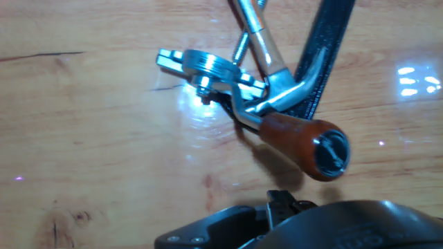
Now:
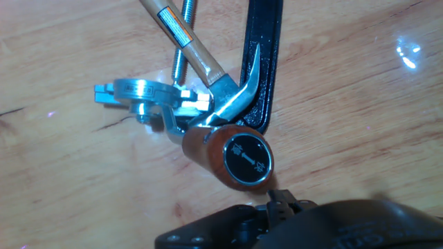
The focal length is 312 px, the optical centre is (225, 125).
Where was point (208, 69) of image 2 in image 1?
[271, 59]
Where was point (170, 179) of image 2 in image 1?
[207, 152]
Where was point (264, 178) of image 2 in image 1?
[338, 173]
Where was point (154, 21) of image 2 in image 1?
[227, 1]
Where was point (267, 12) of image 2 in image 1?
[335, 18]
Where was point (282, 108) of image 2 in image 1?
[325, 110]
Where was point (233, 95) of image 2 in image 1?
[288, 88]
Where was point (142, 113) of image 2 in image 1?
[204, 86]
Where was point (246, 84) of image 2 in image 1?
[302, 81]
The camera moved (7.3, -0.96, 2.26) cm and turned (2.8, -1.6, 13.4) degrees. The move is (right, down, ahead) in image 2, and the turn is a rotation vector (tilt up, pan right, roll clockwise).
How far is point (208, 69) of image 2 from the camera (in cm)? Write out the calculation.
Match in image 1: (271, 59)
Lens distortion: small
Without the rotation = (271, 59) rotated by (-2.8, 1.6, -13.4) degrees = (265, 65)
Parallax in x = 265 - 208 = 57 px
Pixels from centre = 265 - 225 = 40 px
Depth = (focal length × move right - pixels from centre × move ahead) / parallax = (312 × 7.3 - 40 × 2.26) / 57 = (2277.6 - 90.4) / 57 = 2187.2 / 57 = 38.4 cm
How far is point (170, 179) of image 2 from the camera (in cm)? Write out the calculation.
Match in image 1: (207, 152)
Lens distortion: small
Without the rotation = (207, 152) rotated by (-2.8, 1.6, -13.4) degrees = (224, 170)
Parallax in x = 224 - 170 = 54 px
Pixels from centre = 224 - 225 = -1 px
Depth = (focal length × move right - pixels from centre × move ahead) / parallax = (312 × 7.3 - (-1) × 2.26) / 54 = (2277.6 - (-2.26)) / 54 = 2279.86 / 54 = 42.2 cm
